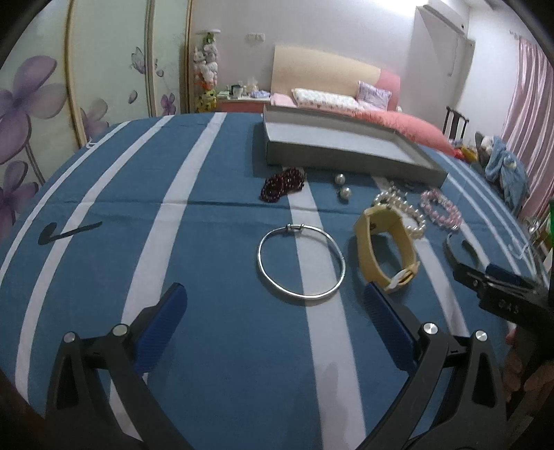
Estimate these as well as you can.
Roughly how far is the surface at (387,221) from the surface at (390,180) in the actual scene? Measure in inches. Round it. 5
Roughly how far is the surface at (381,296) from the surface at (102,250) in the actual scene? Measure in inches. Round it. 8
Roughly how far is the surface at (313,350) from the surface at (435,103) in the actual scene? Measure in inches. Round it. 125
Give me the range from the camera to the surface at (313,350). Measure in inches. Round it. 5
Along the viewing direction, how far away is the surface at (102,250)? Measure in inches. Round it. 6
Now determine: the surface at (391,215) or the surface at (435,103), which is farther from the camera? surface at (435,103)
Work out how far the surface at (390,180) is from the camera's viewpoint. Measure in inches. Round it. 11
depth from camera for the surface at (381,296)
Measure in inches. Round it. 4
